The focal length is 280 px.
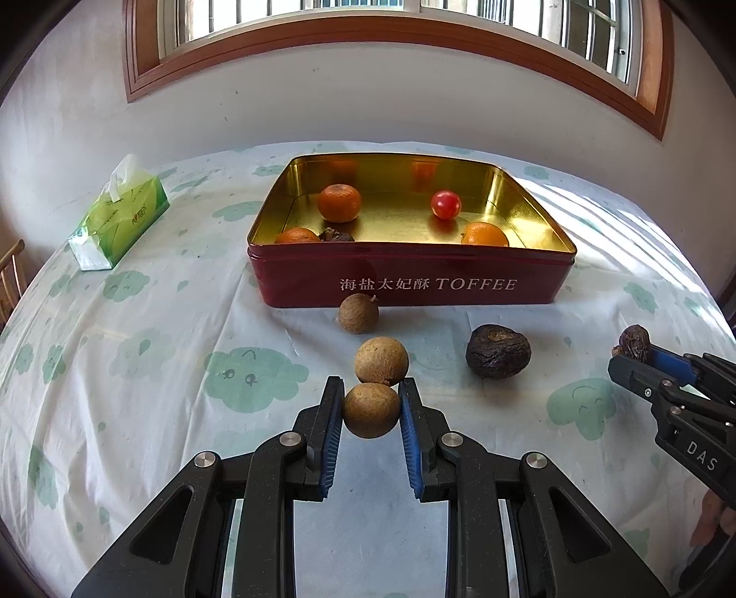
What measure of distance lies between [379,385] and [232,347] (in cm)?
11.0

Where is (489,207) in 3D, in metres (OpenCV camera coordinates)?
(0.143, -0.124, 0.301)

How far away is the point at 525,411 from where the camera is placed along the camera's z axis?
140 mm

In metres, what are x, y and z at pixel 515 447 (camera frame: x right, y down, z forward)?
(0.080, 0.074, 0.126)

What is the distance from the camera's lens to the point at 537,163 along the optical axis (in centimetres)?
55.2

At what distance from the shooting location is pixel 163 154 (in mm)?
556

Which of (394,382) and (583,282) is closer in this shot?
(394,382)

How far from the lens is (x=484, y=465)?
62mm

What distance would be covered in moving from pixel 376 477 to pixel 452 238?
212 mm

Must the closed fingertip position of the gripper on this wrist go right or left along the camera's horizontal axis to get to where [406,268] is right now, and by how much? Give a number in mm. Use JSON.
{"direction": "right", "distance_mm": 23}

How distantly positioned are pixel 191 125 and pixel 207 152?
96 mm

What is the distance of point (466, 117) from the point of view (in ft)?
1.640

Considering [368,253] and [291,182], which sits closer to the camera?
[368,253]

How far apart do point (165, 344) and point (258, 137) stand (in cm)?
60.6

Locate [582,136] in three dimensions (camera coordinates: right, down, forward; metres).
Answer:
(0.546, -0.446, 0.464)

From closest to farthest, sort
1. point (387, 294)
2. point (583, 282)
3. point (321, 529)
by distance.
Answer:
point (321, 529) < point (387, 294) < point (583, 282)

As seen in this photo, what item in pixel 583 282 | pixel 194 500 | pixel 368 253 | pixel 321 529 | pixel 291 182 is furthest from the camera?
pixel 291 182

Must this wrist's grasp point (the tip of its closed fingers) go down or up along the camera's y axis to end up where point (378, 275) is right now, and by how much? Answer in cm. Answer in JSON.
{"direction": "up", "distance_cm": 5.6}

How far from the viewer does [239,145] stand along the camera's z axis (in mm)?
566

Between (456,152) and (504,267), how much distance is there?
0.374 meters

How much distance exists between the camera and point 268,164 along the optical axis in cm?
38.9

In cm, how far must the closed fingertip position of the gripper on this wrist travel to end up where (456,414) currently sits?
5.3

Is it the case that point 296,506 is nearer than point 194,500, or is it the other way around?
point 194,500

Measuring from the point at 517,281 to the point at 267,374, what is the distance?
17.6 cm

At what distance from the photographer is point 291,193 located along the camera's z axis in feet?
0.905

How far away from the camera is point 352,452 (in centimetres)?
12.8

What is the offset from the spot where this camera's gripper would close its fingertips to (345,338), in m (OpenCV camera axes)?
(-0.015, -0.017, 0.044)
